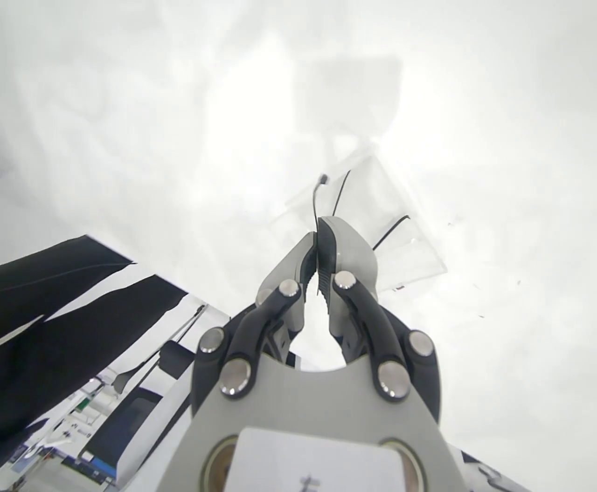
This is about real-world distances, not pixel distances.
<question>dist the spot at pixel (328, 75) to the spot at pixel (201, 356)? Reply in plain English.</question>
<answer>approx 160 mm</answer>
<question>dist the spot at pixel (322, 188) to the spot at pixel (236, 24)? Reply in plain English.</question>
<answer>approx 119 mm</answer>
<question>dist the spot at pixel (418, 328) to the spot at pixel (117, 37)? Reply in plain English.</question>
<answer>approx 362 mm</answer>
<question>Between the spot at pixel (328, 75) and the spot at pixel (418, 328), which is nearer the lens? Reply in plain English.</question>
<answer>The spot at pixel (328, 75) sits closer.</answer>
<question>Which one's further back, the spot at pixel (201, 356) or the spot at pixel (236, 24)? Reply in plain English.</question>
<answer>I'd go with the spot at pixel (236, 24).</answer>
